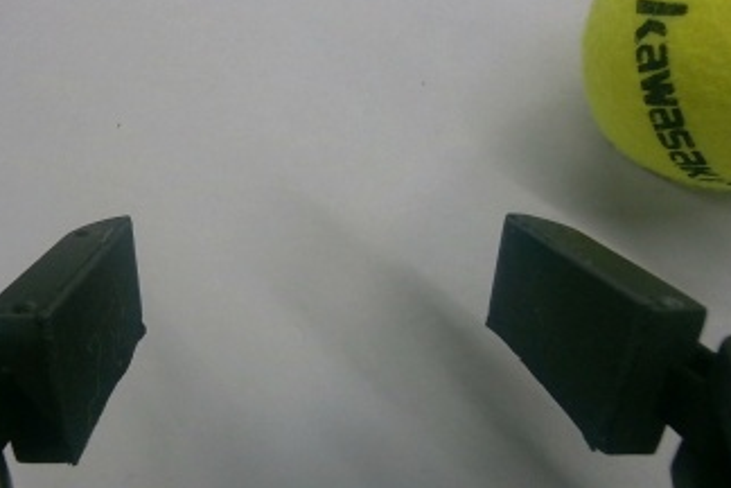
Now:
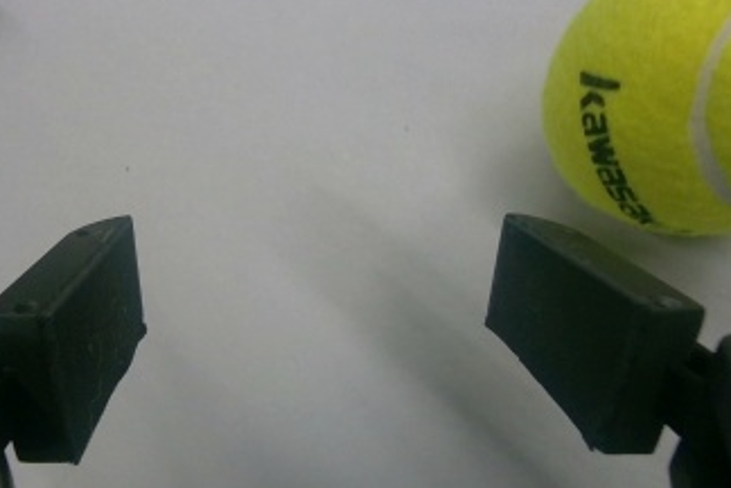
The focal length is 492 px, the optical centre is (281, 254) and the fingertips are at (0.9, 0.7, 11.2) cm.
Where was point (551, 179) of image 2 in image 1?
[584, 135]
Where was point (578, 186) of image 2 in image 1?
[621, 136]
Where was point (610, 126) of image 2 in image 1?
[671, 58]
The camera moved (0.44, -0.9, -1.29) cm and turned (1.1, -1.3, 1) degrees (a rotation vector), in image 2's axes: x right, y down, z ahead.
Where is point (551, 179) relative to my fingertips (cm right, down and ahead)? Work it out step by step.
In image 1: (584, 135)
Lens distortion: small
Corrected for the turn = (584, 135) rotated by (-1.1, 1.3, -1) degrees = (596, 138)
Disparity in x = 596 - 551 = 45 px
Pixels from centre = 596 - 281 = 315 px
Depth = (focal length * move right - pixels from centre * move ahead) / disparity = (492 * 0.44 - 315 * (-1.29)) / 45 = (216.48 - (-406.35)) / 45 = 622.83 / 45 = 13.8 cm
Right of the camera = (x - centre x) * depth / focal length = (551 - 281) * 13.8 / 492 = 7.6 cm
Down from the camera = (y - centre y) * depth / focal length = (179 - 254) * 13.8 / 492 = -2.1 cm
Offset = (right, down, depth) - fingertips = (7.6, -2.1, 13.8) - (0.9, 0.7, 11.2) = (6.7, -2.8, 2.6) cm
Between the fingers? no
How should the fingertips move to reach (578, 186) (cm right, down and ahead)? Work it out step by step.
In image 1: (621, 136)
Lens distortion: small
Corrected for the turn = (621, 136) rotated by (-1.1, 1.3, -1) degrees = (634, 138)
Disparity in x = 634 - 578 = 56 px
Pixels from centre = 634 - 281 = 353 px
Depth = (focal length * move right - pixels from centre * move ahead) / disparity = (492 * 0.44 - 353 * (-1.29)) / 56 = (216.48 - (-455.37)) / 56 = 671.85 / 56 = 12.0 cm
Right of the camera = (x - centre x) * depth / focal length = (578 - 281) * 12.0 / 492 = 7.2 cm
Down from the camera = (y - centre y) * depth / focal length = (186 - 254) * 12.0 / 492 = -1.7 cm
Offset = (right, down, depth) - fingertips = (7.2, -1.7, 12.0) - (0.9, 0.7, 11.2) = (6.3, -2.4, 0.8) cm
Between the fingers? no
